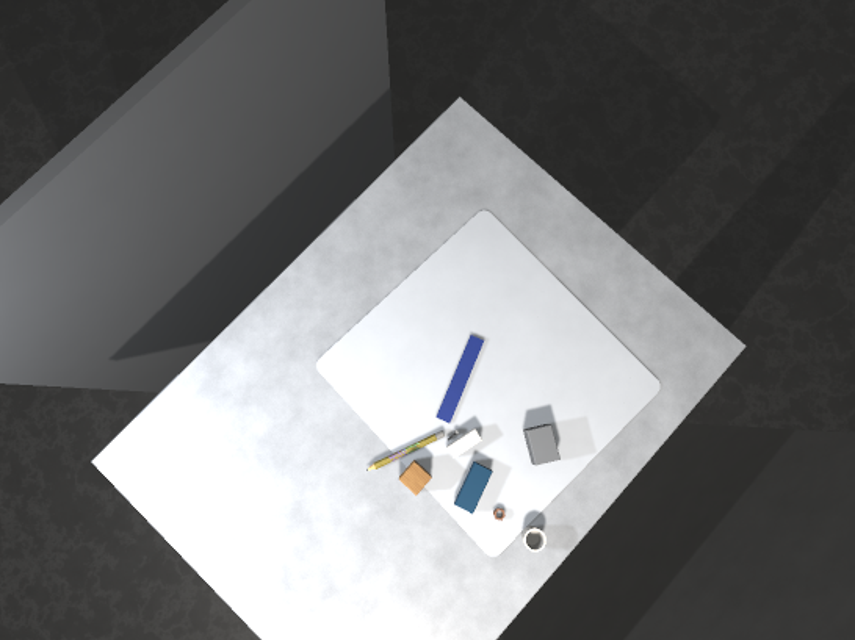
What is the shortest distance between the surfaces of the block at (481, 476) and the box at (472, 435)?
2.1 cm.
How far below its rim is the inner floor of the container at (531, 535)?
2.3 cm.
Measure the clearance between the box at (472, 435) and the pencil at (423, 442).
1.4 cm.
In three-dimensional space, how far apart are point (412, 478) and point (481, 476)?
10.5 cm.
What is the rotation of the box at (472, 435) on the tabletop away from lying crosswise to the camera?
33 deg.
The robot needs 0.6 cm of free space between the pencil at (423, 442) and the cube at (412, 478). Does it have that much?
Yes.
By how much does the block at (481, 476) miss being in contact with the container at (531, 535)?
8.0 cm.
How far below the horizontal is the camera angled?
81 deg.
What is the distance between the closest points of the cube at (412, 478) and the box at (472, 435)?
4.3 cm.
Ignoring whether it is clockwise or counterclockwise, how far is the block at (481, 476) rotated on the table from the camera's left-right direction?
64 deg.
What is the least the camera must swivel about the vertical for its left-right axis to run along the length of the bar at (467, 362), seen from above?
67 deg.
